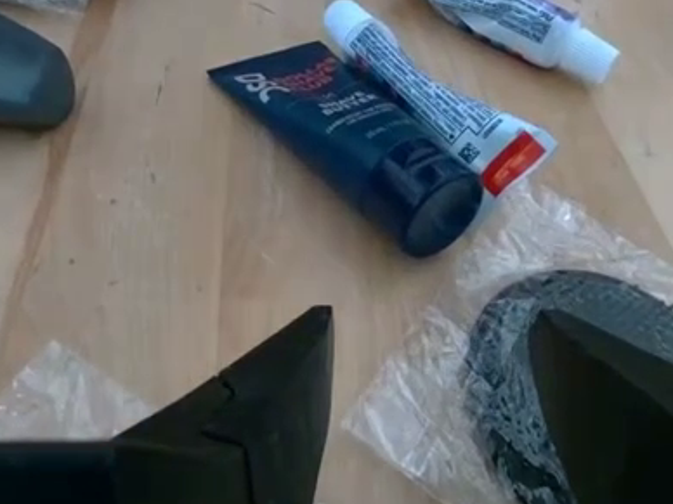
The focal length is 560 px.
The surface at [547, 277] lies at roughly 156 mm from the camera.
The z-distance from the camera to the surface at [205, 342] is 137 mm.
In camera coordinates, the surface at [82, 21] has a depth of 208 mm.
